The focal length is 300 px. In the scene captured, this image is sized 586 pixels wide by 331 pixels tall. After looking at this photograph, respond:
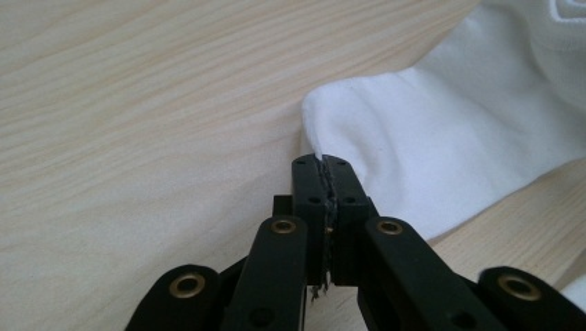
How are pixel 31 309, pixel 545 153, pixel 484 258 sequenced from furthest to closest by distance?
pixel 545 153, pixel 484 258, pixel 31 309

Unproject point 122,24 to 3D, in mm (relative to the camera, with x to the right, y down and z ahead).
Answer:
(-91, -75, 158)

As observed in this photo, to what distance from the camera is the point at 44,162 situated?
0.12 m

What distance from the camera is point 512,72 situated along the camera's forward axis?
153 mm

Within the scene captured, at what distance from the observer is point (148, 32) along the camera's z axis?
158mm

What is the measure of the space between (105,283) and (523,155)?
18.4 cm

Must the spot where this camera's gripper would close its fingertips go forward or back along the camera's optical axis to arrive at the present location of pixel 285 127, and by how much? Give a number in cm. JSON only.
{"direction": "forward", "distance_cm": 2.7}

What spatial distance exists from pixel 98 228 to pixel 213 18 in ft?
0.40

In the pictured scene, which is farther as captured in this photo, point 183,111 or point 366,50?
point 366,50

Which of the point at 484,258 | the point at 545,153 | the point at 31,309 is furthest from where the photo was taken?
the point at 545,153

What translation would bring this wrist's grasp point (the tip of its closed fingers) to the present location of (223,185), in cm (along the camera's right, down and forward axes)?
(-3.9, 0.1, 1.2)

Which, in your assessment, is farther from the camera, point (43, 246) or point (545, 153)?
point (545, 153)

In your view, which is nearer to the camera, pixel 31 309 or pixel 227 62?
pixel 31 309

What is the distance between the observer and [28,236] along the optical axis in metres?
0.11

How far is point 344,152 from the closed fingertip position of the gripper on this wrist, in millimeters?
16

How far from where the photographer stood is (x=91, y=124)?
0.430 feet

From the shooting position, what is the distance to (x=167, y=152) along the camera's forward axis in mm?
129

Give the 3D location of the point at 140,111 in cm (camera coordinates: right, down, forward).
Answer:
(-7.0, -2.5, 13.6)

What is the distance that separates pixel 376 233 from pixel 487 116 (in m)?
0.12

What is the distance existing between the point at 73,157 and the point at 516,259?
0.622ft

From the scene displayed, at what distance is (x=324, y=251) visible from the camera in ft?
0.26

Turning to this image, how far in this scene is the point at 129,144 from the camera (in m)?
0.13

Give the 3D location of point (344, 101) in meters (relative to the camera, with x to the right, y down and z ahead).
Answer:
(0.021, -0.027, 0.125)

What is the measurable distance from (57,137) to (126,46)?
57 millimetres

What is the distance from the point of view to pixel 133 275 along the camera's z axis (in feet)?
0.35

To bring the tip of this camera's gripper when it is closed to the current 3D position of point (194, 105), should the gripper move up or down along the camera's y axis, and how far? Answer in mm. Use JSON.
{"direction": "up", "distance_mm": 36}
